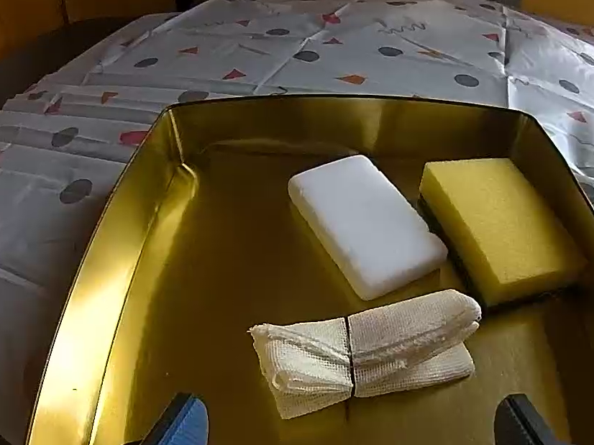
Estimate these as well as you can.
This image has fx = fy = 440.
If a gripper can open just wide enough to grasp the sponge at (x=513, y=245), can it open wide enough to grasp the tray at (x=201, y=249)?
No
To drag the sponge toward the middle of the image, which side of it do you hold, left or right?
Left
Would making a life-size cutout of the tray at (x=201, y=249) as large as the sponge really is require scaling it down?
Yes
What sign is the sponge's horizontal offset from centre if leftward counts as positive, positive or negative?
Negative
